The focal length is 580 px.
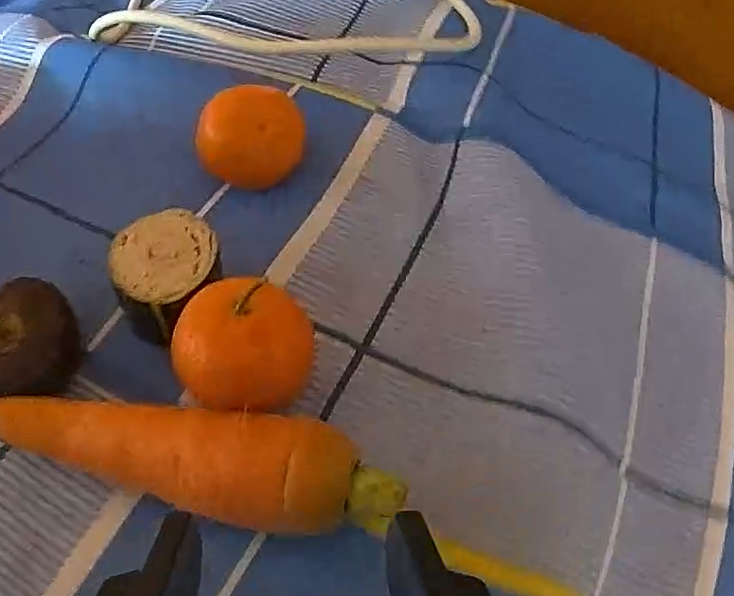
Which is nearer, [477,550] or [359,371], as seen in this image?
[477,550]

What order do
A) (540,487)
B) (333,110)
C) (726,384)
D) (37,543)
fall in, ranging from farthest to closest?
(333,110) > (726,384) > (540,487) > (37,543)

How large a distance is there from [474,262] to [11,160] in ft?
0.640

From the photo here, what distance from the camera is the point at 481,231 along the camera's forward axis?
0.207m

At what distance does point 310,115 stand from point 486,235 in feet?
0.297

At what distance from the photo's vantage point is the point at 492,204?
0.703 feet

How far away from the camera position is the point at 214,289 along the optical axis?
0.149 metres

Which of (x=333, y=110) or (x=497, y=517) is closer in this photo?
(x=497, y=517)

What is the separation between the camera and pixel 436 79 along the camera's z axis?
9.97 inches

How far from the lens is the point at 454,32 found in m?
0.274

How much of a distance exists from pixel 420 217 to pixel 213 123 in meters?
0.082

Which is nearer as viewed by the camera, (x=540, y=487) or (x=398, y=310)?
(x=540, y=487)

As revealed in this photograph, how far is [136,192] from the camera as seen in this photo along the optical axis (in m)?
0.204

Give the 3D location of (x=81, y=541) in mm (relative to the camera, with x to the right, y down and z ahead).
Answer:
(-74, 63, 128)

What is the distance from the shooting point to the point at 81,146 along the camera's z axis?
216 millimetres

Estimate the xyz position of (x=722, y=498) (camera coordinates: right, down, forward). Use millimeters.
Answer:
(119, 60, 155)

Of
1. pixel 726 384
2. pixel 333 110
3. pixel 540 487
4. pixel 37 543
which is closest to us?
pixel 37 543

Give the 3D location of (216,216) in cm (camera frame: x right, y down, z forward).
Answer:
(-5.3, -3.0, 20.1)

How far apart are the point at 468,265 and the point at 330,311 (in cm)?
5.2

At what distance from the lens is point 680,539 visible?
14.6cm

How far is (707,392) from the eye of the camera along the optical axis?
0.178 meters

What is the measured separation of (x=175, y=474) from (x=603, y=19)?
350 mm

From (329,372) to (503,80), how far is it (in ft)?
0.574
